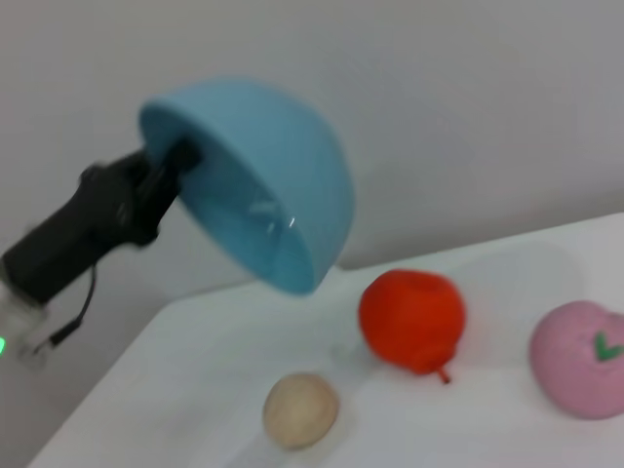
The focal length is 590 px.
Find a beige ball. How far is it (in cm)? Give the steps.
Pixel: (302, 404)
Opposite edges: (271, 438), (327, 382)
Size in the image = sqrt((327 - 271)**2 + (438 - 382)**2) = 79 px
Actual size ~ 6.1 cm
Distance = focal length * actual size / size in the image = 590 * 6.1 / 79 = 45.6 cm
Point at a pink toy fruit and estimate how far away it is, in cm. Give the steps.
Pixel: (577, 341)
Opposite edges: (576, 301), (576, 415)
Size in the image = 415 - 301 = 114 px
Actual size ~ 6.5 cm
Distance = focal length * actual size / size in the image = 590 * 6.5 / 114 = 33.6 cm
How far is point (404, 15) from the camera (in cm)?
46.3
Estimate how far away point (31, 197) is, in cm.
82.7
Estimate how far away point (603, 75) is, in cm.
43.7
